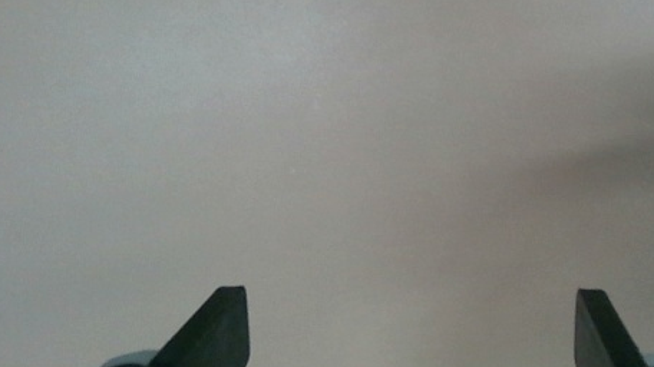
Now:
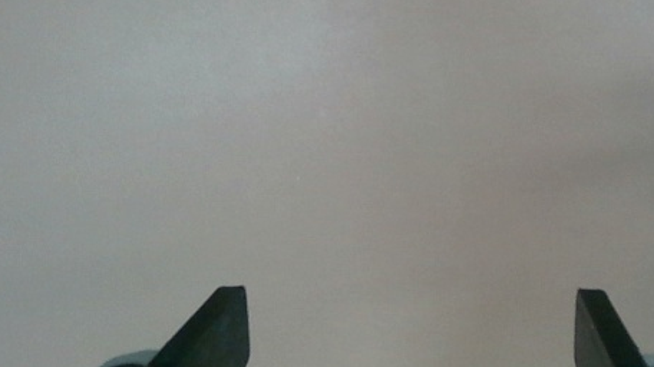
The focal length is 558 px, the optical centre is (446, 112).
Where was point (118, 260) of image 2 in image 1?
[114, 255]
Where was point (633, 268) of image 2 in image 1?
[631, 257]
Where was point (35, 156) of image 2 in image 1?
[30, 152]
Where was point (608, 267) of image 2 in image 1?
[606, 256]
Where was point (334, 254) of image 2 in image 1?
[331, 246]
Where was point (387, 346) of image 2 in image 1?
[385, 338]
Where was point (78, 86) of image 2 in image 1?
[71, 81]
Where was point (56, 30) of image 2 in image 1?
[49, 25]
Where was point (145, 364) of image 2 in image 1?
on the gripper
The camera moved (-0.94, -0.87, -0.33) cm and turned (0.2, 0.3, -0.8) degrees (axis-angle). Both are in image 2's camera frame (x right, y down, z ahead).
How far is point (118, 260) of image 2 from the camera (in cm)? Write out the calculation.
Match in image 1: (114, 255)
Lens distortion: small
Without the rotation = (114, 255) rotated by (-0.2, -0.3, 0.8) degrees = (108, 253)
Disparity in x = 108 − 118 = -10 px
Pixels from centre = 108 − 446 = -338 px
Depth = (focal length × move right − pixels from centre × move ahead) / disparity = (558 × (-0.94) − (-338) × (-0.33)) / (-10) = (-524.52 − 111.54) / (-10) = -636.06 / (-10) = 63.6 cm
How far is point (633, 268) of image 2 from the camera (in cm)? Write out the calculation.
Match in image 1: (631, 257)
Lens distortion: small
Without the rotation = (631, 257) rotated by (-0.2, -0.3, 0.8) degrees = (626, 261)
Disparity in x = 626 − 633 = -7 px, too small to triangulate
Estimated depth ≈ 65.4 cm
